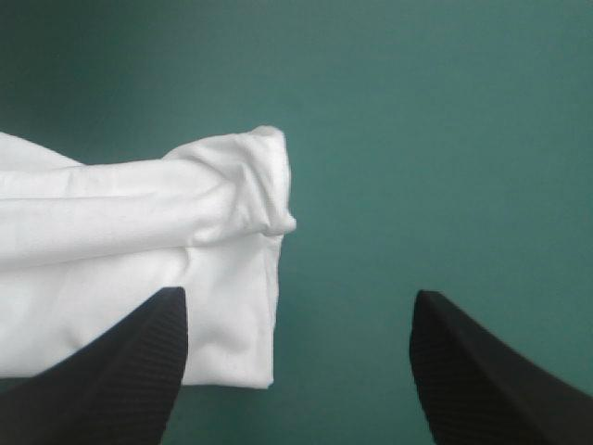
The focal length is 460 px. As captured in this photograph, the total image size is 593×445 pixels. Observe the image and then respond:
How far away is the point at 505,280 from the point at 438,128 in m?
0.115

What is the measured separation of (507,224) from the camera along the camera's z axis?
324 millimetres

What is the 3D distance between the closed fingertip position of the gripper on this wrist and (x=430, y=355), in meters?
0.034

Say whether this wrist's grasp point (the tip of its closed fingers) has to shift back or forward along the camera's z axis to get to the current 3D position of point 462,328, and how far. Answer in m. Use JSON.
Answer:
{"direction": "back", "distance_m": 0.025}

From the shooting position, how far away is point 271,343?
0.950ft

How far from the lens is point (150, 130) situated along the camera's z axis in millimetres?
308

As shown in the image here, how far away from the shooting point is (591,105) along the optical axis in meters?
0.346

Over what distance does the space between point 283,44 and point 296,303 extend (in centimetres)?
18.2

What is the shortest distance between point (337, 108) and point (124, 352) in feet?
0.870

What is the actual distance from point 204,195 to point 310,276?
0.289ft

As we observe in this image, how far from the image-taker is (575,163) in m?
0.337

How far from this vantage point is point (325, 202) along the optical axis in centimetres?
31.4

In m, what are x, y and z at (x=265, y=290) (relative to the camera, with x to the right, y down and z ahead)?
(-0.019, 0.058, 0.297)

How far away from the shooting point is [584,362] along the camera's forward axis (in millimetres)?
313

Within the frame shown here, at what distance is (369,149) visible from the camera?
32.3 centimetres

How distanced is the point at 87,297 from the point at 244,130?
0.145 metres

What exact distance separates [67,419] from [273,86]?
283 mm

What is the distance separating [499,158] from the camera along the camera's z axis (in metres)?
0.332

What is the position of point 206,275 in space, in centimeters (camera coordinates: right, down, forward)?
(-5.7, 4.8, 29.3)

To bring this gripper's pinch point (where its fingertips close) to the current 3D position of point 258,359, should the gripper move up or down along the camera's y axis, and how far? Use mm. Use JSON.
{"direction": "down", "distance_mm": 66}

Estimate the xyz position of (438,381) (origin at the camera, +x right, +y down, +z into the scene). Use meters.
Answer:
(0.032, 0.040, 0.103)

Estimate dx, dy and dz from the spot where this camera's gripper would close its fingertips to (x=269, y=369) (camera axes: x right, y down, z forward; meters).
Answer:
(-0.018, 0.073, 0.164)
